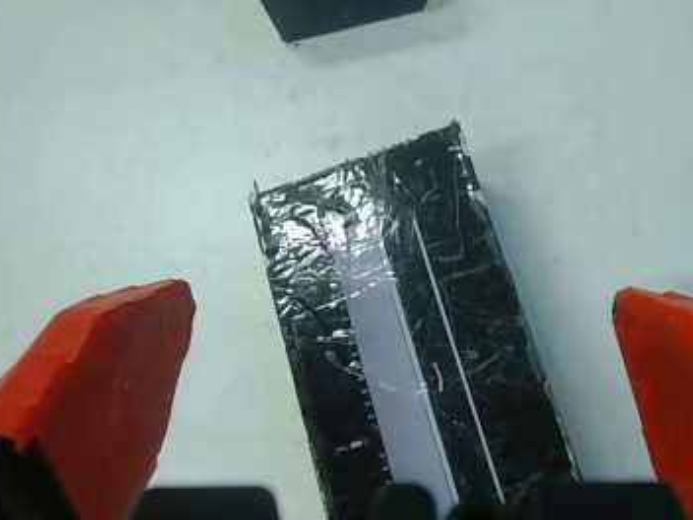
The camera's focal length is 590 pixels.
Prompt: Point 485,304 to the pale strip @ 394,353, how far? [inches]
Response: 0.9 in

Prompt: So how far away from us is the pale strip @ 394,353 in this picture? [inches]
Response: 5.1 in

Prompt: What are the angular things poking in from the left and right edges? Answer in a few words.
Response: The gripper's fingers

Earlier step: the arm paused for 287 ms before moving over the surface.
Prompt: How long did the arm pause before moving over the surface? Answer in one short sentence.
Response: The arm paused for 287 ms.

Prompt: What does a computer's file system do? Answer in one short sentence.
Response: It organises how files are stored and found on a storage device.

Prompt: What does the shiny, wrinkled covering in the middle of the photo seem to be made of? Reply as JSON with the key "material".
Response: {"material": "plastic film or tape"}

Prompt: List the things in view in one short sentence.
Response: There are two red gripper fingers, a black rectangular object with pale stripes, and part of another dark object on a pale surface.

